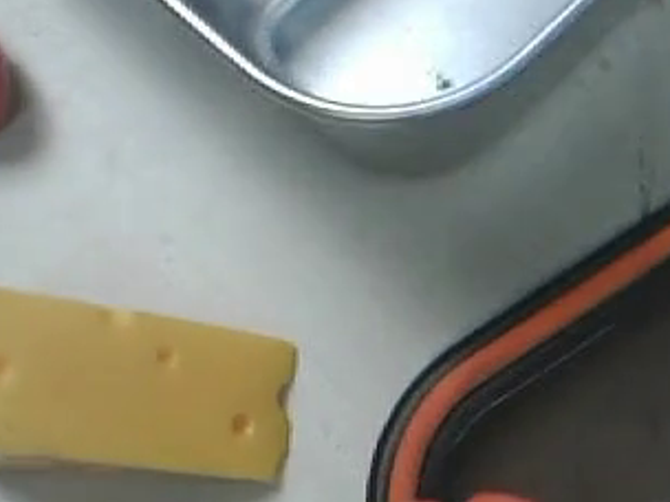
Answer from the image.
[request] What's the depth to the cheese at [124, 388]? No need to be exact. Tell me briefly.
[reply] The camera is 23 centimeters from the cheese at [124, 388].
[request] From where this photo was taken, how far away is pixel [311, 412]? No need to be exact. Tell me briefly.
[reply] It's about 25 centimeters away.
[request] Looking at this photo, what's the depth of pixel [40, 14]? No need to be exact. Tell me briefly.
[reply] About 29 centimeters from the camera.
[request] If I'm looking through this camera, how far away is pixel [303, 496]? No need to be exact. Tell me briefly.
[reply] It's roughly 25 centimeters from the lens.
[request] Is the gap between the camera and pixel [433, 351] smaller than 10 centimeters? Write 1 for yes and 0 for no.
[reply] 0
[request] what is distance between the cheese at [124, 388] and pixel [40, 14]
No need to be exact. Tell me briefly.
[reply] Estimated: 11 centimeters.
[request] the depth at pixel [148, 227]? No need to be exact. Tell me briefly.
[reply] The camera is 27 centimeters from pixel [148, 227].
